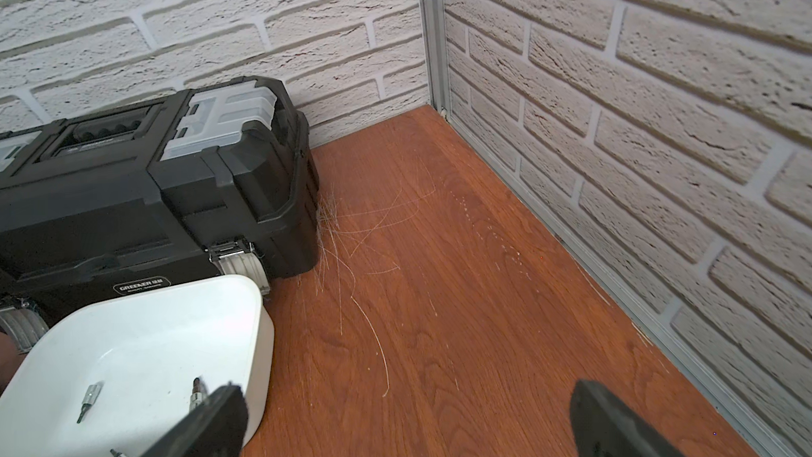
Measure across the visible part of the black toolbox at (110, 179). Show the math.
Physical span ≈ 22.2 cm
Edge pixels: (94, 113), (137, 291)
Apparent span = √((137 - 94)² + (291 - 113)²) = 183 px
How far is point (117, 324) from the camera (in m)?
0.388
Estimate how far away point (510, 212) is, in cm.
46.1
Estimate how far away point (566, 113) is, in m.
0.394
